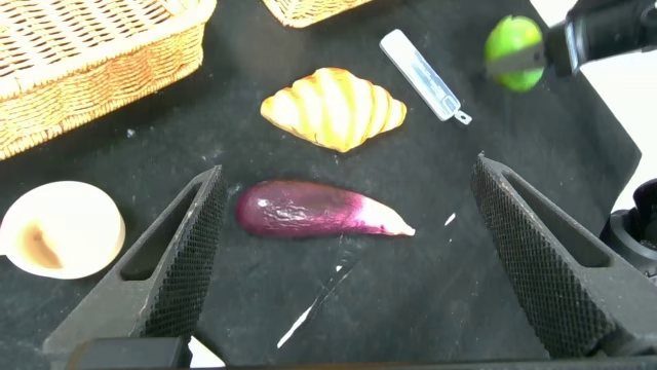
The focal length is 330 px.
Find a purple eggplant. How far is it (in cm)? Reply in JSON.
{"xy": [319, 210], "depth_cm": 26.5}
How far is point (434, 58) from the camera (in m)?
0.44
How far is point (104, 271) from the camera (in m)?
0.22
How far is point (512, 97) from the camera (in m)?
0.49
